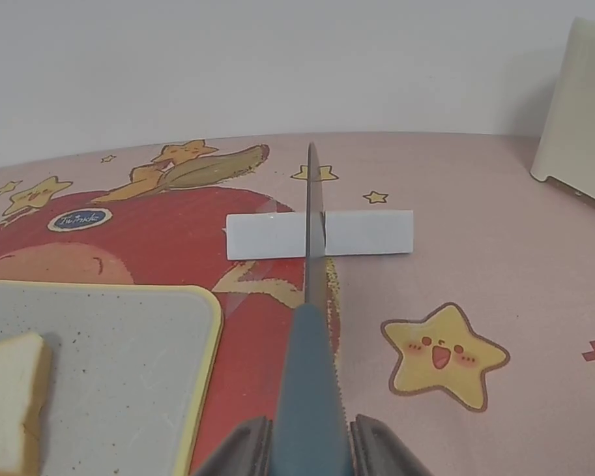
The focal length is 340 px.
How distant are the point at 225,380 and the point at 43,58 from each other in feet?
1.522

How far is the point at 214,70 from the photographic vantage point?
366mm

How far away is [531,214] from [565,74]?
13.6 cm

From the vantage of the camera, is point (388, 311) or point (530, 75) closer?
point (388, 311)

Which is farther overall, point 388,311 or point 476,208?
point 476,208

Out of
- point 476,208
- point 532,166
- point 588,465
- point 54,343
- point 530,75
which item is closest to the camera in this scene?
point 588,465

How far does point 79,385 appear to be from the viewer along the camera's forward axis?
143 millimetres

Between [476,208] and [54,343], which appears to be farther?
[476,208]

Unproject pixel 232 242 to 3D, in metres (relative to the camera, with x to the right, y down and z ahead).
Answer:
(-0.041, 0.003, 0.211)

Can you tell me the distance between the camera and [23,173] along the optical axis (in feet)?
1.302

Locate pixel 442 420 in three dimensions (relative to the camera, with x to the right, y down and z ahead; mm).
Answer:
(61, 77, 124)

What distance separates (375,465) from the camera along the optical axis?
6.6 cm

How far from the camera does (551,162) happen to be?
269 mm

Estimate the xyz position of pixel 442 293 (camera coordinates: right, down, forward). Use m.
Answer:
(0.084, 0.032, 0.183)

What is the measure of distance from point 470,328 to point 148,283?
19.2 centimetres

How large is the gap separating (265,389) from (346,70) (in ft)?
1.136

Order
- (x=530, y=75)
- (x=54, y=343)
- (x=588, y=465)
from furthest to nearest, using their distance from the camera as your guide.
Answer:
(x=530, y=75), (x=54, y=343), (x=588, y=465)

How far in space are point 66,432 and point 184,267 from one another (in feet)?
0.391

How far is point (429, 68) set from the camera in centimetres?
35.3

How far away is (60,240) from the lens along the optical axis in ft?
0.829

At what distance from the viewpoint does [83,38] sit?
337mm

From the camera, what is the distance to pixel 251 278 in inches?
7.97

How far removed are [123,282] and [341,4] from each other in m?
0.340
